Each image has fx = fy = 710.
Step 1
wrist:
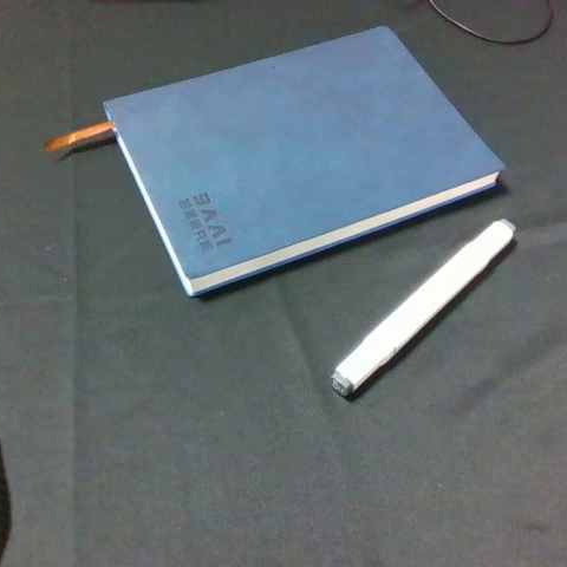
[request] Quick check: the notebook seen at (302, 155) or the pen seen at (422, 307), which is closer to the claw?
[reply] pen
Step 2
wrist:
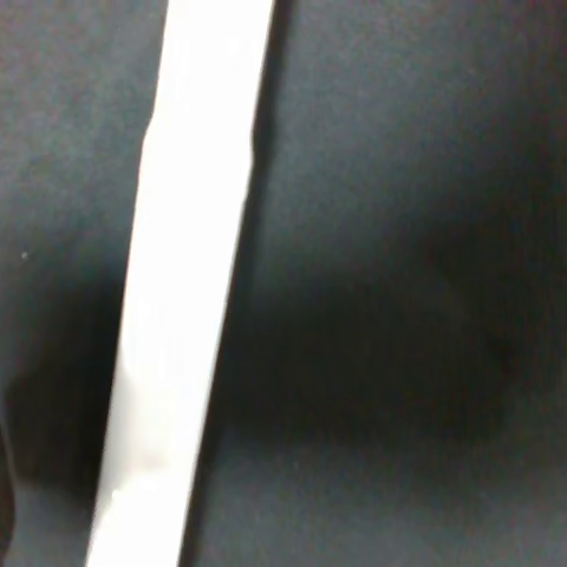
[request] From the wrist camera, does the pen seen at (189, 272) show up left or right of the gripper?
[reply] left
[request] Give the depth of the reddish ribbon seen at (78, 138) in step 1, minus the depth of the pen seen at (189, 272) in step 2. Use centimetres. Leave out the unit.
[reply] 34.0
